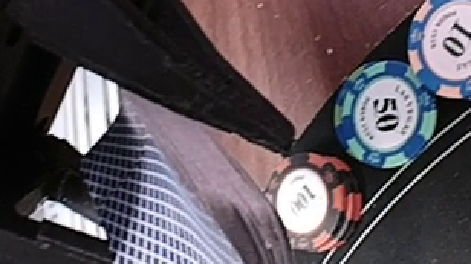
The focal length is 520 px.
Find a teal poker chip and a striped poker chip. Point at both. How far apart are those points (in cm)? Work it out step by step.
Teal poker chip: pixel (384, 107), depth ≈ 18.6 cm
Striped poker chip: pixel (465, 34), depth ≈ 16.3 cm
Difference in the image plane ≈ 3.4 cm
Depth difference = 18.6 − 16.3 = 2.3 cm
Straight-line distance = √(difference in the image plane² + depth difference²) = √(3.4² + 2.3²) = 4.1 cm
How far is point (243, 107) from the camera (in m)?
0.13
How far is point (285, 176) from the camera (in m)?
0.21
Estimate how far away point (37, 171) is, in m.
0.16
